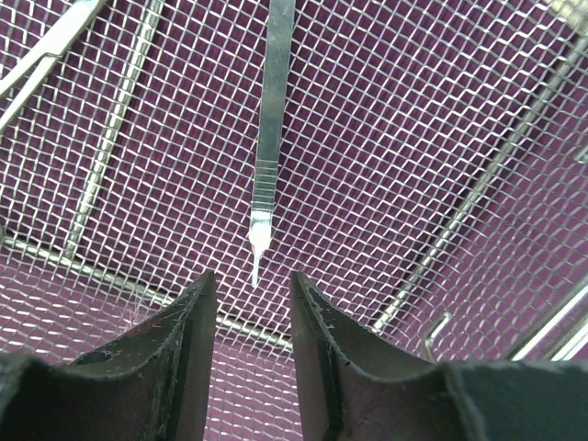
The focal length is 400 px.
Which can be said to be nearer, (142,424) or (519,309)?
(142,424)

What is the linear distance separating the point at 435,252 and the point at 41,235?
0.181m

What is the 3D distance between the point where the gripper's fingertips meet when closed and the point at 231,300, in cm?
5.2

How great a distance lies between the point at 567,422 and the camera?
0.031 meters

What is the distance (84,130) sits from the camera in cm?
15.2

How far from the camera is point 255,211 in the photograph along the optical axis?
0.572 ft

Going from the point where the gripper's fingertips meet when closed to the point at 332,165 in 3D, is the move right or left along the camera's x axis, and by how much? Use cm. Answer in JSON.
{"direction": "right", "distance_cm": 3.1}

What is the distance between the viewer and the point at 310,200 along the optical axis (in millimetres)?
178

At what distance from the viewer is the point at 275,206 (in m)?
0.176

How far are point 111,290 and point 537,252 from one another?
18.5cm

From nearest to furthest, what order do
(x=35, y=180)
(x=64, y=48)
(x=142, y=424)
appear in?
(x=142, y=424), (x=64, y=48), (x=35, y=180)

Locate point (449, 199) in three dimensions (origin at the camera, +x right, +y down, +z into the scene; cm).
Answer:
(7.0, -0.9, 18.5)

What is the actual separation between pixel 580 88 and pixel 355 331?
0.150 metres

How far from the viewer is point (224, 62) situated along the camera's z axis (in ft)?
0.497

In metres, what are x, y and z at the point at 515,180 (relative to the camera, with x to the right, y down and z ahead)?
(0.097, -0.018, 0.181)

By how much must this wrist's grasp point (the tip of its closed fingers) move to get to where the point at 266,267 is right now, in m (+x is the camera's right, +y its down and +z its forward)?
(0.002, 0.001, 0.039)

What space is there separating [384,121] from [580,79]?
7.9 cm

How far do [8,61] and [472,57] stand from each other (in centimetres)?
17.7

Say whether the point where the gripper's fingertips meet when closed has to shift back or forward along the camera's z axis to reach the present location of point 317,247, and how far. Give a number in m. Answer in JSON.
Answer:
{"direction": "forward", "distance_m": 0.037}

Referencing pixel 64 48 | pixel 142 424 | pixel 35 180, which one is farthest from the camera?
pixel 35 180

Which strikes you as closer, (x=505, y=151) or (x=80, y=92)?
(x=80, y=92)

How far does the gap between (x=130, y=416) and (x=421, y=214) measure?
16.0 cm

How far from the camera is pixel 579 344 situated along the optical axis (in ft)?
0.441

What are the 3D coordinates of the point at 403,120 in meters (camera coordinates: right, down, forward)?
(0.045, -0.041, 0.167)

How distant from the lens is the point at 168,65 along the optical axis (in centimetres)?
15.0

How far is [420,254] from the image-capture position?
0.192m

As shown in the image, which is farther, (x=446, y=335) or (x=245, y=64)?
(x=446, y=335)
